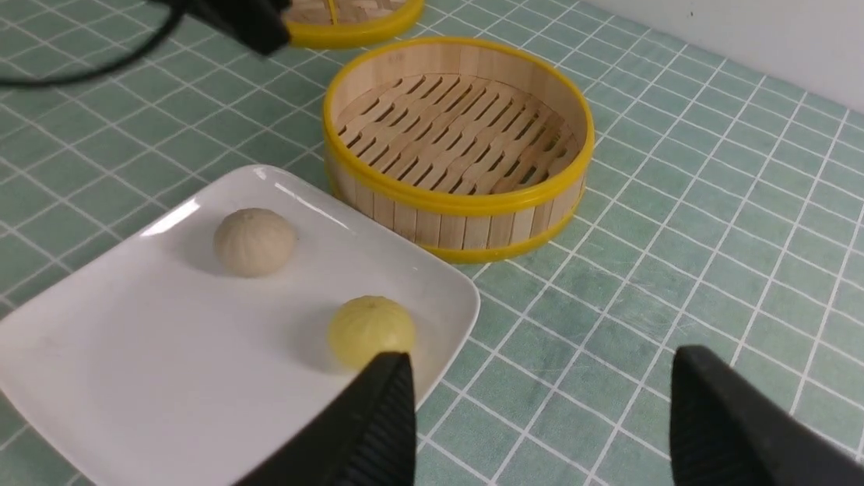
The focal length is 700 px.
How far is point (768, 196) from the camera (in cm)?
66.4
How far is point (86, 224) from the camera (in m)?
0.530
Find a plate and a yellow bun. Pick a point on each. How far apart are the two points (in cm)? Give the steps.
Plate: pixel (171, 370), depth ≈ 45.1 cm
Yellow bun: pixel (371, 327), depth ≈ 44.9 cm
Difference in the image plane ≈ 13.0 cm
Depth difference = 45.1 - 44.9 = 0.2 cm
Distance = √(difference in the image plane² + depth difference²) = √(13.0² + 0.2²) = 13.0 cm
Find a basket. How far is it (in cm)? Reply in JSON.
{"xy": [461, 130], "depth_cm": 63.3}
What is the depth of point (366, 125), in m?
0.609
